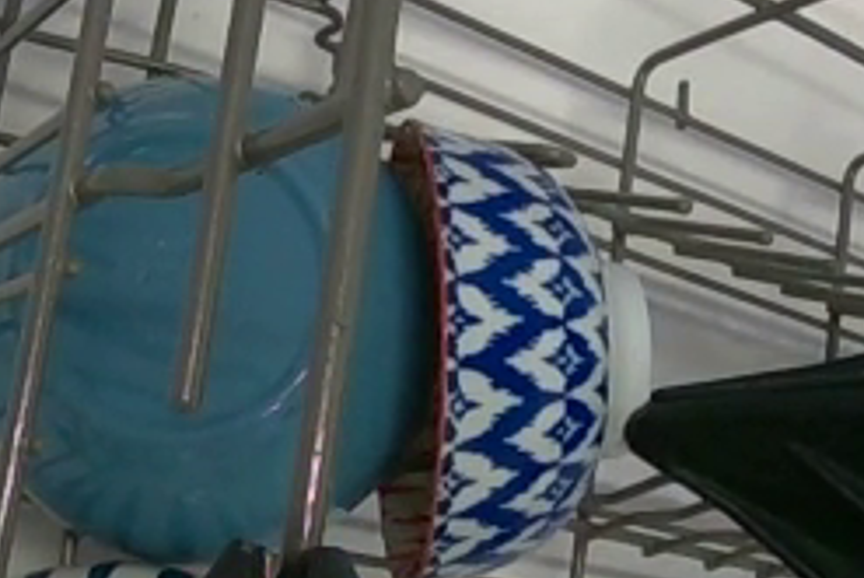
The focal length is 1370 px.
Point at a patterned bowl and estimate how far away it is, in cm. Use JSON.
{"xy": [508, 450], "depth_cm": 29.3}
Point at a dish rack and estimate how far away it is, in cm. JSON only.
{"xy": [795, 257], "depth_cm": 50.9}
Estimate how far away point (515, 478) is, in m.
0.297
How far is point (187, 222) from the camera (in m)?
0.288
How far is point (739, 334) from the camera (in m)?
0.529
